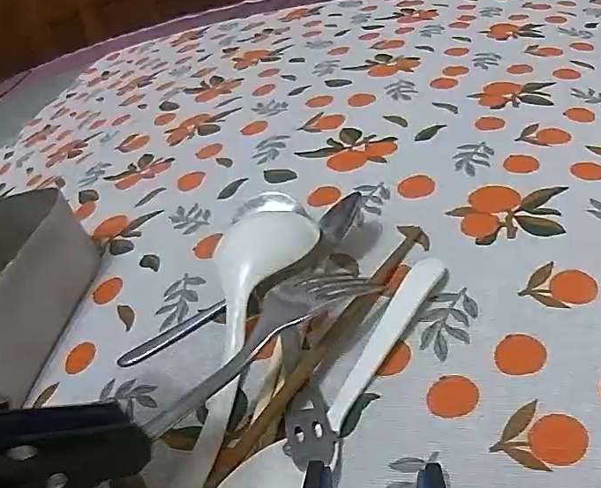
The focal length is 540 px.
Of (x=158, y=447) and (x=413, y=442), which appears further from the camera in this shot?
(x=158, y=447)

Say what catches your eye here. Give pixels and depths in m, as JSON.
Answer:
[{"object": "fork", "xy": [254, 344], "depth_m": 0.221}]

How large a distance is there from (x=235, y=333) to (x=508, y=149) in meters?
0.193

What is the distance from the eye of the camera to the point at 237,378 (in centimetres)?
22.4

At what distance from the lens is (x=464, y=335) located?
21.2cm

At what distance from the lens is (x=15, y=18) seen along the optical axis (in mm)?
1619

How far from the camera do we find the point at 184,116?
474 mm

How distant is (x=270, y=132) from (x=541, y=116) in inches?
7.48

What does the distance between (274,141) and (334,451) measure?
0.248 m

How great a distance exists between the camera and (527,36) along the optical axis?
438mm

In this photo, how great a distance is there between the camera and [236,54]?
0.579m

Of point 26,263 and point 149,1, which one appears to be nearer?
point 26,263

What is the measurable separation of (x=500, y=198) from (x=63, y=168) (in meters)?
0.396

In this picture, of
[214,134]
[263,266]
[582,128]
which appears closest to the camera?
[263,266]

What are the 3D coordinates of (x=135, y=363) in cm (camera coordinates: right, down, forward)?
(-8.2, 5.6, 25.5)

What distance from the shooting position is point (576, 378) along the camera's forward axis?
7.13 inches

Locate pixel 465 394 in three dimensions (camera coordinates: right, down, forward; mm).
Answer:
(61, 55, 191)

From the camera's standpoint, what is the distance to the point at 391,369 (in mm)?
210
